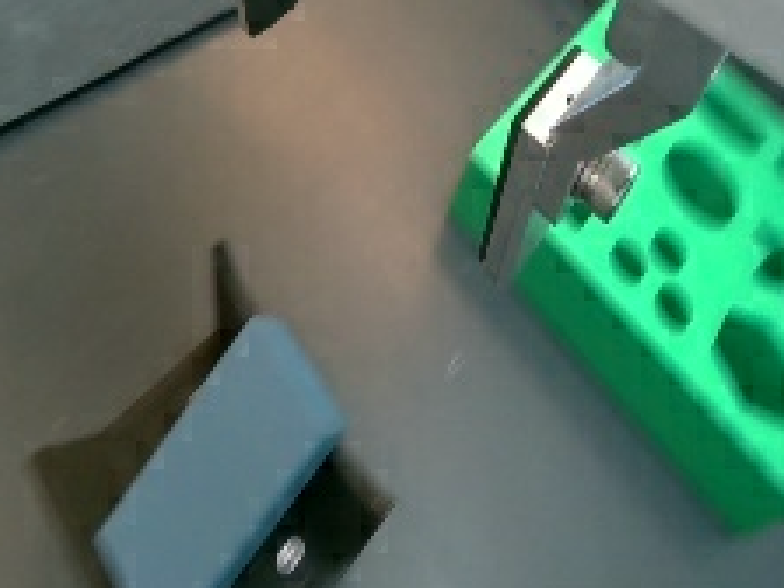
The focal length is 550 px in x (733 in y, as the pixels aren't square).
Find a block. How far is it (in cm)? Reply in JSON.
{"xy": [264, 425], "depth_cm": 21.9}
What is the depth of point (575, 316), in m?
0.343
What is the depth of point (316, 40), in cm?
44.1
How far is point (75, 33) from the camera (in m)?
0.365
